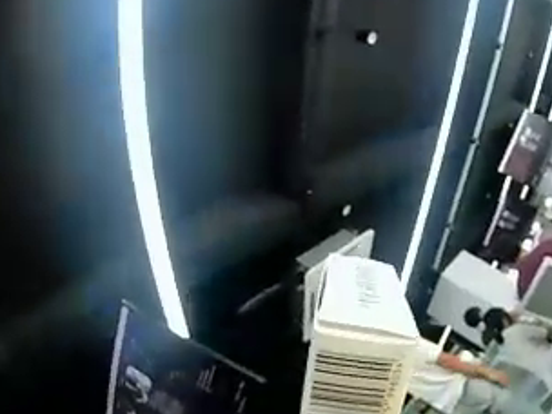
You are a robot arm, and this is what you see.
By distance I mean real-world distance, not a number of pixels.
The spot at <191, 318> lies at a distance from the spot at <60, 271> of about 1.18 metres.
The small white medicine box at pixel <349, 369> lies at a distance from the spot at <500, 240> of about 3.98 metres.
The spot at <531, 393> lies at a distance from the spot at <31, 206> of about 3.64 metres.
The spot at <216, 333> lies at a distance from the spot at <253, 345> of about 0.52 metres.
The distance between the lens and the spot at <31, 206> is 1.87 metres.
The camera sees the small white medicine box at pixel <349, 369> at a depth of 0.09 metres.
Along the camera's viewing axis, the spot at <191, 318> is 2.91 metres out.
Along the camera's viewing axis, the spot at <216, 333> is 3.16 metres out.
